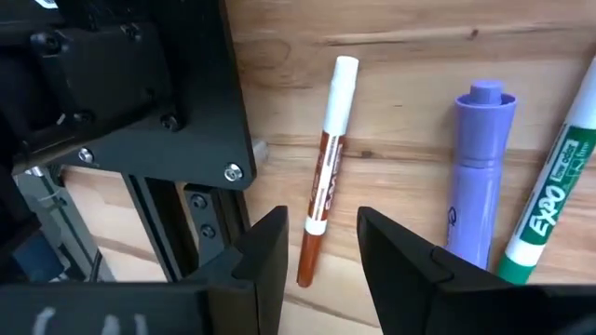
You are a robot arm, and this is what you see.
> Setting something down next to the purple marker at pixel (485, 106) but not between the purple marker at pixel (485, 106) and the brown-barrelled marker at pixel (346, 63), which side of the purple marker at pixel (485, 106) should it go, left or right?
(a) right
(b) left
a
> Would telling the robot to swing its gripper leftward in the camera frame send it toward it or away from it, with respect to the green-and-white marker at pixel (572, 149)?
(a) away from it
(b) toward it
a
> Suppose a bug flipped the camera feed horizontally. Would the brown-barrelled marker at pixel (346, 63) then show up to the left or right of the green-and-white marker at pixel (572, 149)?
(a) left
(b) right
b
